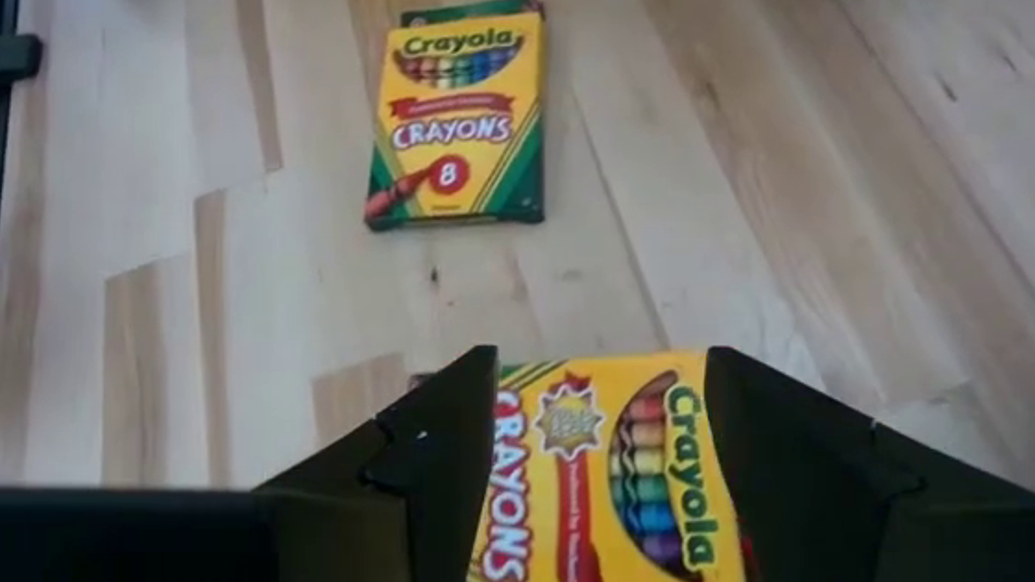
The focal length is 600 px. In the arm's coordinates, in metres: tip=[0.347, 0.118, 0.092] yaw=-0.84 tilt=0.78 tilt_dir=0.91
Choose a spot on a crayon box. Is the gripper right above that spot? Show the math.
Crayon box: at (605, 485)
Where the gripper would land: (623, 428)
Error right in the picture ≈ -0.006 m
Error up in the picture ≈ -0.016 m
Picture right, in the arm's axes = (cos(yaw), sin(yaw)) = (cos(-0.84), sin(-0.84)) = (0.667, -0.745)
Picture up, in the arm's axes = (-sin(yaw), cos(yaw)) = (0.745, 0.667)
Move = error right × picture right + error up × picture up = -0.006 × (0.667, -0.745) + (-0.016) × (0.745, 0.667) = (-0.016, -0.006) m
Target = tip + move = (0.347, 0.118) + (-0.016, -0.006) = (0.331, 0.112) m
Length of the move = √((-0.016)² + (-0.006)²) = 0.017 m
Lined up (within 0.02 m)? 0.017 < 0.02, so yes
